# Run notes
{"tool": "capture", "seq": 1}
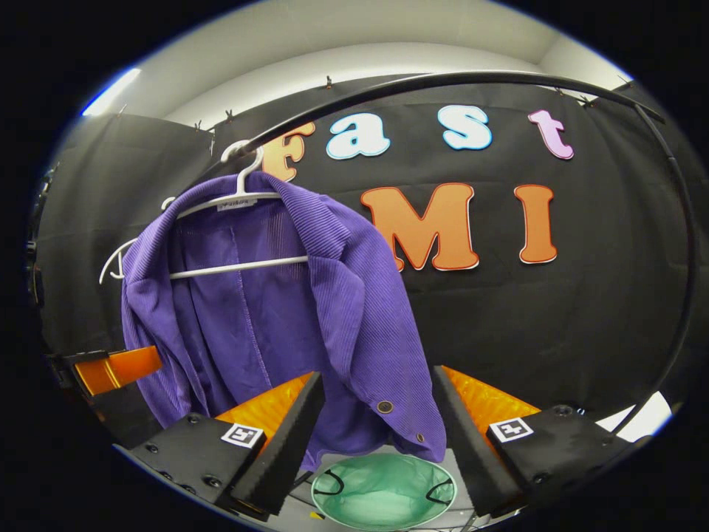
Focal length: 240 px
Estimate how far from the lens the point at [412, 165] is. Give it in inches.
30.1
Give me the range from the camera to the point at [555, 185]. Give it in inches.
23.8
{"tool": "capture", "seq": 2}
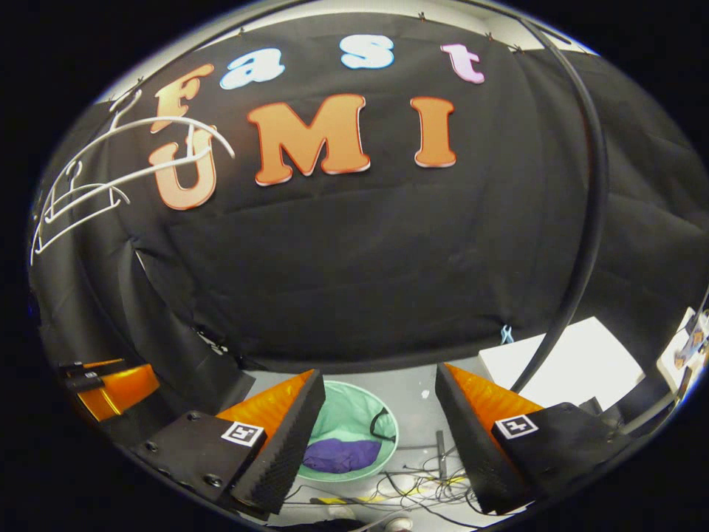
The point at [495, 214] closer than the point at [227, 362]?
yes
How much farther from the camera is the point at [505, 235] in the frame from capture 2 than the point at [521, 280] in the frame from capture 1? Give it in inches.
7.5
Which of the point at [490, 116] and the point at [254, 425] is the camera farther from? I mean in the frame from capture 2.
point at [490, 116]
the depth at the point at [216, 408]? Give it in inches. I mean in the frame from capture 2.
35.2
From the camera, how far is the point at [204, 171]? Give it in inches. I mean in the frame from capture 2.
25.2
